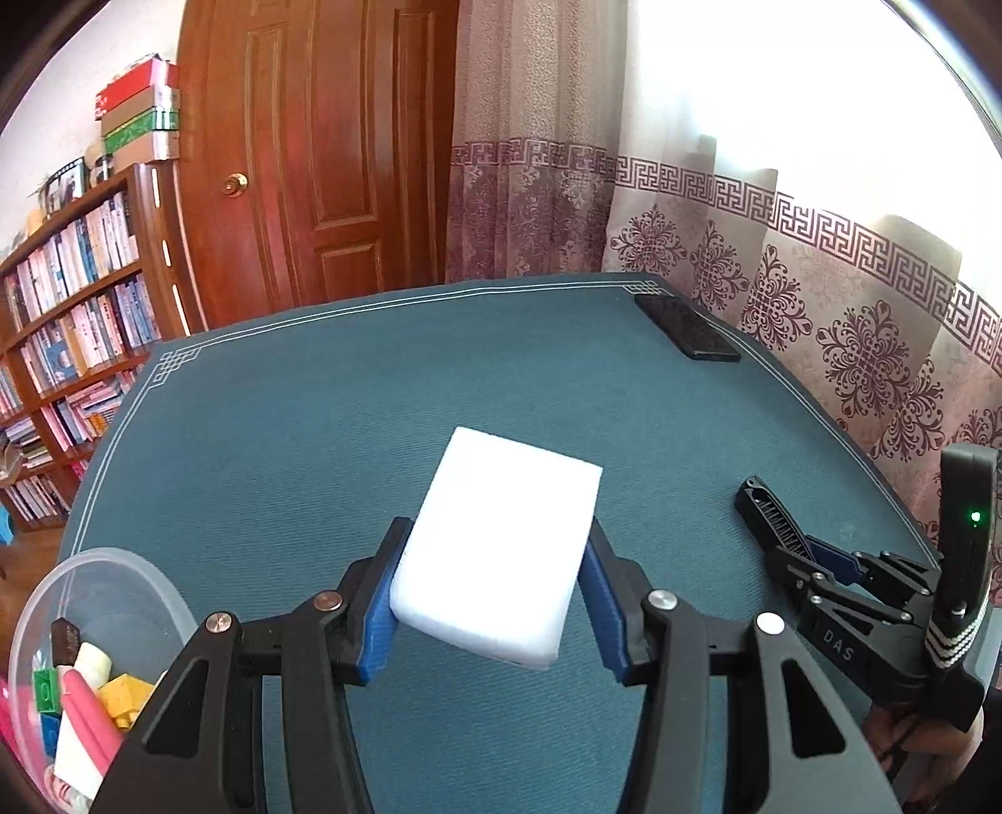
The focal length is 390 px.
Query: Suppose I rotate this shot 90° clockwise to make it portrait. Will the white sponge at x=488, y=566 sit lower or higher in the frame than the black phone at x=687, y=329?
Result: Higher
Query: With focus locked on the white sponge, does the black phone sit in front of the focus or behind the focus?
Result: Behind the focus
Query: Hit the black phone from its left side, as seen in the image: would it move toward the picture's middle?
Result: No
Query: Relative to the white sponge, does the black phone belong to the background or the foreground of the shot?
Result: The background
